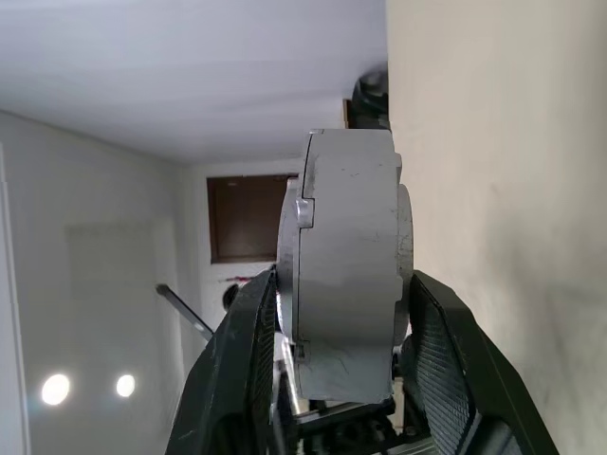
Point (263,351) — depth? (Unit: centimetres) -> 7.8 centimetres
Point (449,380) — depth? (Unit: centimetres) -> 7.3 centimetres
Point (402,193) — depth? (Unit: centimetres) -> 10.0 centimetres
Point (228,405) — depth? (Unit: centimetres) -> 6.2 centimetres
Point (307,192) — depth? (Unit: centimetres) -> 9.5 centimetres
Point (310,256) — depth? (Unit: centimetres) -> 9.0 centimetres
